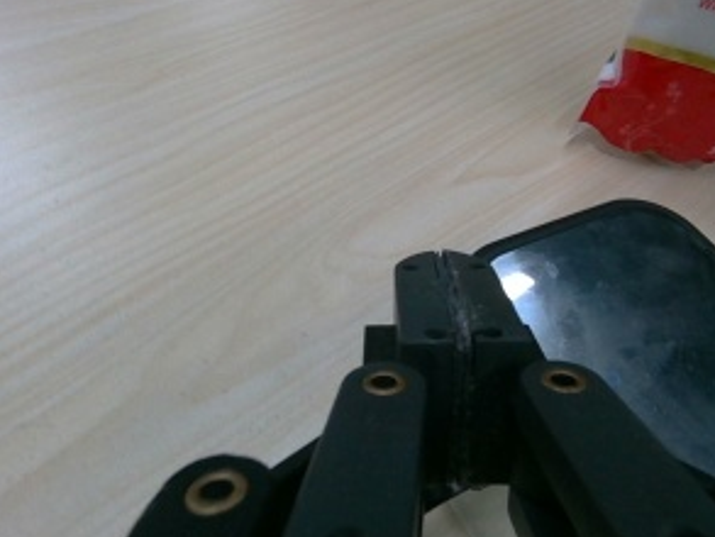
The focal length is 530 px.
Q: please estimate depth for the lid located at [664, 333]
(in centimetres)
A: 21.4 centimetres.
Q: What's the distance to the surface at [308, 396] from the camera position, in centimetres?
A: Approximately 19.4 centimetres.
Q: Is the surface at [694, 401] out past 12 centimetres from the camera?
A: yep
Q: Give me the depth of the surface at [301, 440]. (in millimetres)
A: Somewhere near 185 millimetres.
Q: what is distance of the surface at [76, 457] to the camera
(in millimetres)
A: 178 millimetres or so.
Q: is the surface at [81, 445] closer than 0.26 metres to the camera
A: yep
